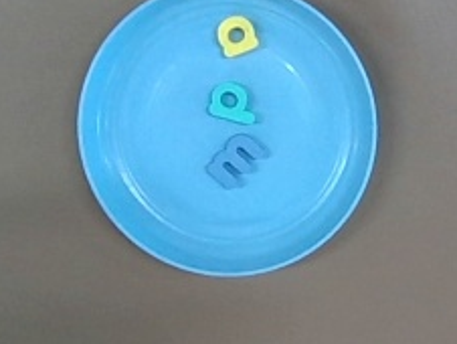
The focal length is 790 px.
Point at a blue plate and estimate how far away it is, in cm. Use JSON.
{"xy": [229, 152], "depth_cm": 53.5}
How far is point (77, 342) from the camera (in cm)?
56.0
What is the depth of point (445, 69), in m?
0.541
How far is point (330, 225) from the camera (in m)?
0.535
